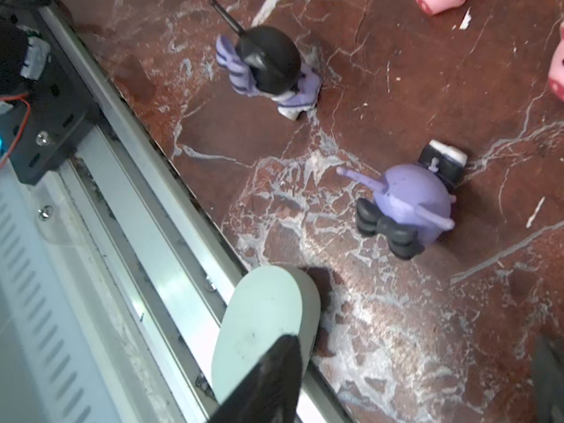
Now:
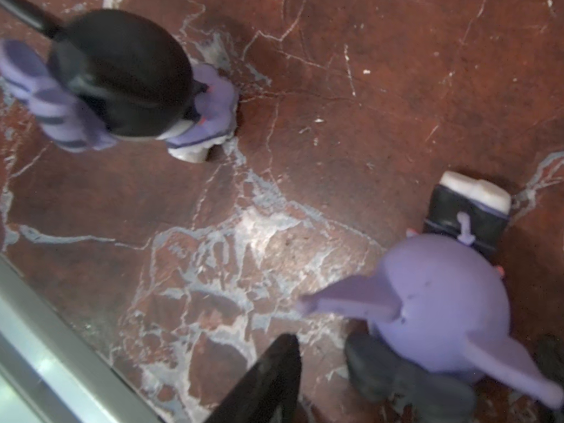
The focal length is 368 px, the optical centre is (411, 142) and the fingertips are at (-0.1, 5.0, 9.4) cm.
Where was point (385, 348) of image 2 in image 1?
[376, 208]
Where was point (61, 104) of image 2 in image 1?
[243, 67]
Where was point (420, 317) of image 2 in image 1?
[396, 193]
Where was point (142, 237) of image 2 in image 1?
[251, 160]
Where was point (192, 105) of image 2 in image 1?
[296, 83]
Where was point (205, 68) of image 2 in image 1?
[305, 66]
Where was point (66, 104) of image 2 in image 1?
[245, 67]
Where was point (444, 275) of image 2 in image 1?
[413, 177]
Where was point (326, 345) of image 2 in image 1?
[347, 235]
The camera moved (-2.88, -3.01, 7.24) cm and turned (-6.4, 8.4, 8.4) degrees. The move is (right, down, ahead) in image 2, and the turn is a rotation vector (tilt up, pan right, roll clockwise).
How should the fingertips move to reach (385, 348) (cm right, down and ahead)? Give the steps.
In image 1: (376, 208)
Lens distortion: small
Without the rotation = (376, 208) rotated by (6.4, -8.4, -8.4) degrees = (329, 176)
Disparity in y = 176 − 348 = -172 px
Pixels from centre = 176 − 142 = 34 px
Depth = (focal length × move down − pixels from centre × move ahead) / disparity = (368 × (-3.01) − 34 × 7.24) / (-172) = (-1107.68 − 246.16) / (-172) = -1353.84 / (-172) = 7.9 cm
Right of the camera ≈ -0.6 cm
Down from the camera ≈ 4.1 cm
From the fingertips = (right, down, depth) − fingertips = (-0.6, 4.1, 7.9) − (-0.1, 5.0, 9.4) = (-0.5, -0.9, -1.5) cm
Would the fingertips close on that exact spot? maybe
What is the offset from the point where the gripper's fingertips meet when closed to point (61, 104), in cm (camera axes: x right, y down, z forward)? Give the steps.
In image 1: (243, 67)
Lens distortion: small
Without the rotation = (243, 67) rotated by (6.4, -8.4, -8.4) degrees = (153, 47)
Disparity in x = 153 − 61 = 92 px
Pixels from centre = 153 − 411 = -258 px
Depth = (focal length × move right − pixels from centre × move ahead) / disparity = (368 × (-2.88) − (-258) × 7.24) / 92 = (-1059.84 − (-1867.92)) / 92 = 808.08 / 92 = 8.8 cm
Right of the camera = (x − centre x) × depth / focal length = (61 − 411) × 8.8 / 368 = -8.4 cm
Down from the camera = (y − centre y) × depth / focal length = (104 − 142) × 8.8 / 368 = -0.9 cm
From the fingertips = (right, down, depth) − fingertips = (-8.4, -0.9, 8.8) − (-0.1, 5.0, 9.4) = (-8.3, -5.9, -0.6) cm
Would the fingertips close on that exact spot? no
